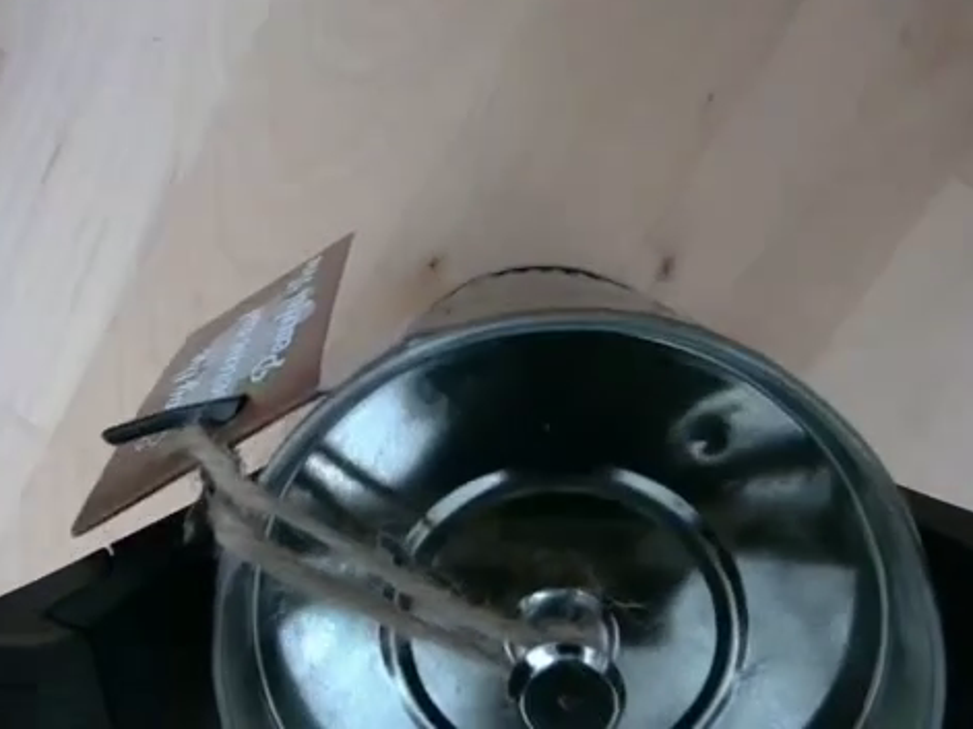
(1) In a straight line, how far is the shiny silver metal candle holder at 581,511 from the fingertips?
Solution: Roughly 1.4 in.
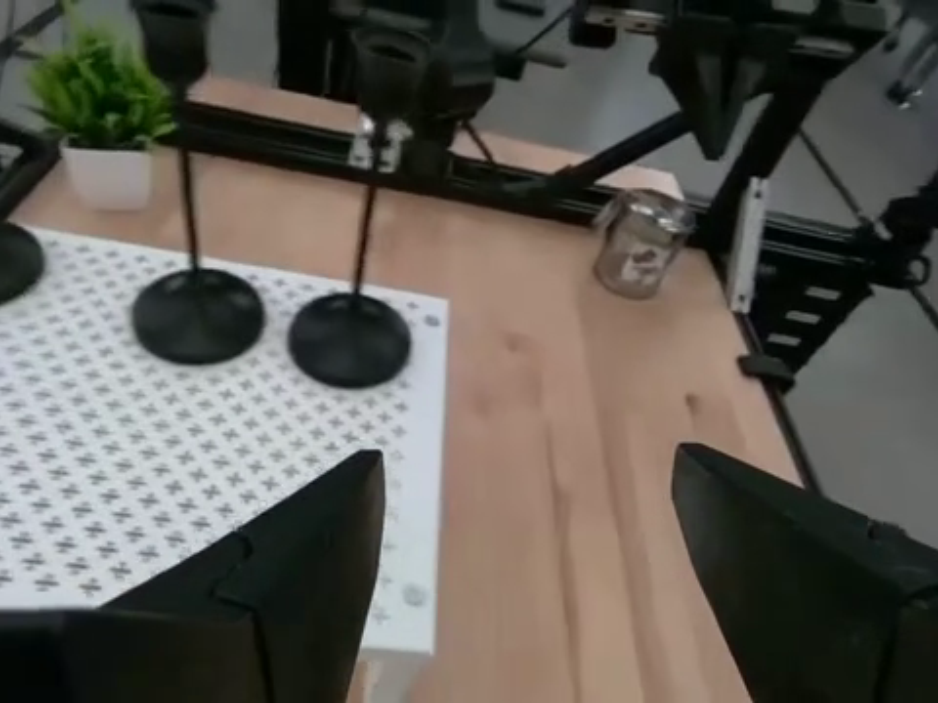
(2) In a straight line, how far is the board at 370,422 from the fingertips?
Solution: Roughly 8.7 in.
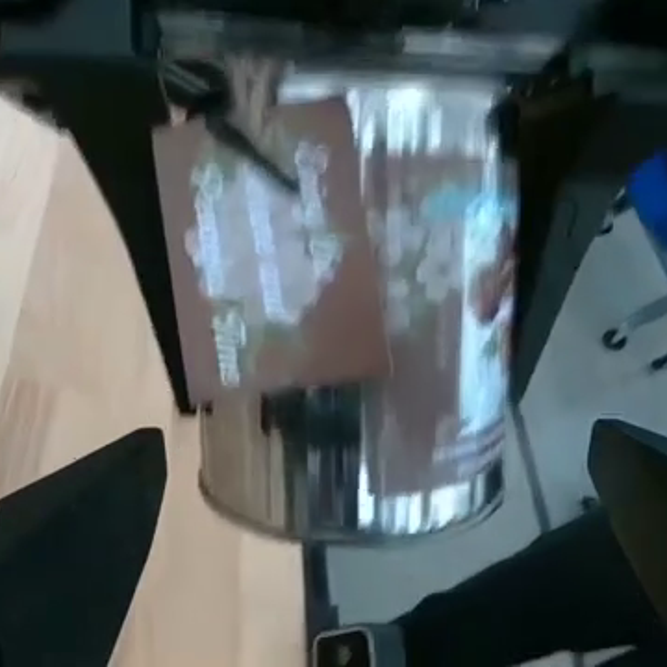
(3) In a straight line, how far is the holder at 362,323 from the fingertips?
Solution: Roughly 0.9 in.
